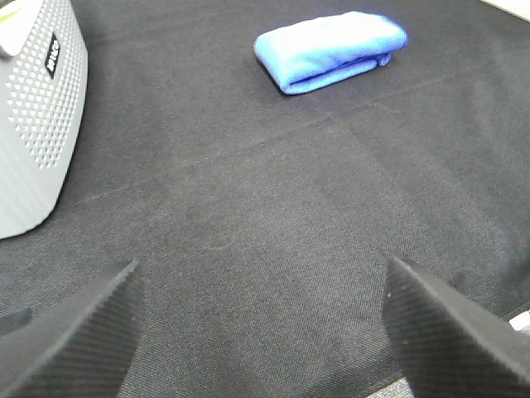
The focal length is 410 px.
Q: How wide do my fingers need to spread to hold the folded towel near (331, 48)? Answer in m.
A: Around 0.092 m, I'd say.
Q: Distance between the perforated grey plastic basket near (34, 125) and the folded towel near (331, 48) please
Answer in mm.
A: About 354 mm, straight-line.
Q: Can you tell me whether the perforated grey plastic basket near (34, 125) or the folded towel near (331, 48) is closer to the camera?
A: The perforated grey plastic basket is closest.
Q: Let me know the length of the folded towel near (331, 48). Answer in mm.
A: It measures roughly 189 mm.
